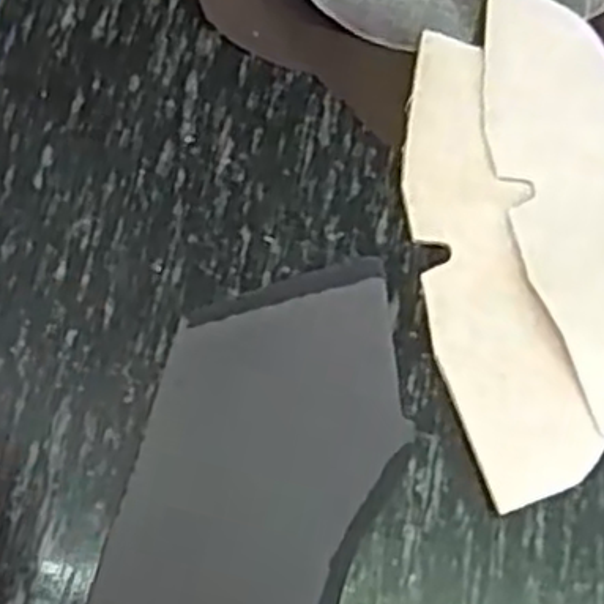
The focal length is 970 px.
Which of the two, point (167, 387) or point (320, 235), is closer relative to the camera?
point (167, 387)

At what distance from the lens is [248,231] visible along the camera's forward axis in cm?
32.7

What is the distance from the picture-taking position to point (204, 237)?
32.3 centimetres

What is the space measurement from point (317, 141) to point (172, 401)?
109 mm

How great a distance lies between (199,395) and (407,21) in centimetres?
16.2

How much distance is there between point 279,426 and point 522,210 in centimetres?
11.5

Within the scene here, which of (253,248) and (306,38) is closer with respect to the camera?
(253,248)

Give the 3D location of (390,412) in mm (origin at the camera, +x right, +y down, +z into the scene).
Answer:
(28, 35, 306)

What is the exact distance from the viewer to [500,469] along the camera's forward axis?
0.993ft

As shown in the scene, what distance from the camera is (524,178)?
0.345m

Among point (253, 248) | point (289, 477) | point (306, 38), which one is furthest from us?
point (306, 38)

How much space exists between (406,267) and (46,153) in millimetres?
127

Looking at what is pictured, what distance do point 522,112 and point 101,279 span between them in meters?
0.159

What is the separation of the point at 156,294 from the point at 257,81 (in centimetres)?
9.1

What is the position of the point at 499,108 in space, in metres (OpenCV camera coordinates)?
(0.069, -0.068, 0.351)

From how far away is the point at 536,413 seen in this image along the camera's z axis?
1.021 ft

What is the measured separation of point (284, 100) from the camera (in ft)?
1.148

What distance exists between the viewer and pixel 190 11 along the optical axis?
1.173 feet

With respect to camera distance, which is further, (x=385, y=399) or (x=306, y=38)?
(x=306, y=38)

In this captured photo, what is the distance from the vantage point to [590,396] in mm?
316

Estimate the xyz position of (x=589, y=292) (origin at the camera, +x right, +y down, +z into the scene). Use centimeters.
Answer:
(9.5, -0.3, 33.0)

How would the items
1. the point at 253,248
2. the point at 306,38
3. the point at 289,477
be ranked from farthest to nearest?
the point at 306,38 > the point at 253,248 > the point at 289,477

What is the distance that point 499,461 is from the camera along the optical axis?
0.304 metres
